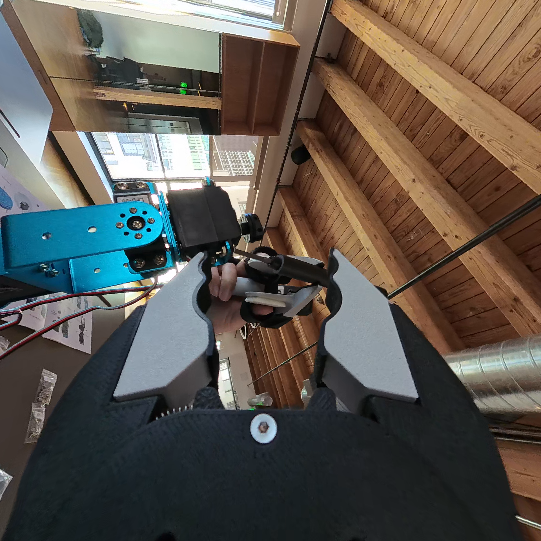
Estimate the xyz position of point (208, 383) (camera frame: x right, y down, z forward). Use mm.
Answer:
(-20, 37, 75)

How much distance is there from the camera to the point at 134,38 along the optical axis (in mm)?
2001

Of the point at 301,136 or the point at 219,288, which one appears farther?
the point at 301,136

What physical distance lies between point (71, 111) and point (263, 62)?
2102mm

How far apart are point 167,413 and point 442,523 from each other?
0.208ft

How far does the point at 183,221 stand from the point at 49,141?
152.48 inches

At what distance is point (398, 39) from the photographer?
1851 mm

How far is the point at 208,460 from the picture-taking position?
45 millimetres

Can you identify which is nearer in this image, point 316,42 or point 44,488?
point 44,488

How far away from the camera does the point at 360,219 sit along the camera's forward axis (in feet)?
8.274

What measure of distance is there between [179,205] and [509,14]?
8.317ft

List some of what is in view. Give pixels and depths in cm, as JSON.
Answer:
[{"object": "screwdriver", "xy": [298, 268], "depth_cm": 19.4}, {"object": "blue metal bracket assembly", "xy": [76, 237], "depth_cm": 10.8}, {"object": "black servo", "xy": [202, 222], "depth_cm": 14.6}]

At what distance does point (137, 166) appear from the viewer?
3.615 meters

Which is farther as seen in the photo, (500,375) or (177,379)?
(500,375)

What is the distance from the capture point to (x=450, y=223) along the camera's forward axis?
164.2 centimetres

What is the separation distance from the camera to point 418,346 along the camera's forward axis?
72mm

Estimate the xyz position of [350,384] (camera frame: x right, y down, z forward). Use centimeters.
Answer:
(2.3, 3.2, 6.4)

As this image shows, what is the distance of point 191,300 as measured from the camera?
0.092 m
